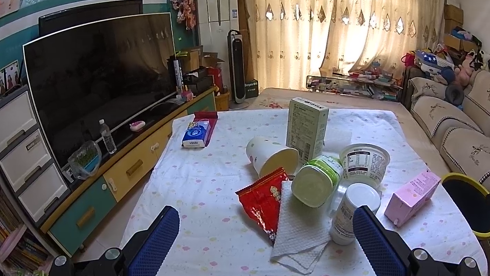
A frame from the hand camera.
<question>Please estimate the real-world length of the tall box at column 307, row 117, taking its longest visible dimension. [mm]</question>
<answer>122</answer>
<question>How far into the scene is the paper cup at column 267, row 154, counting from the camera? [mm]</question>
<answer>358</answer>
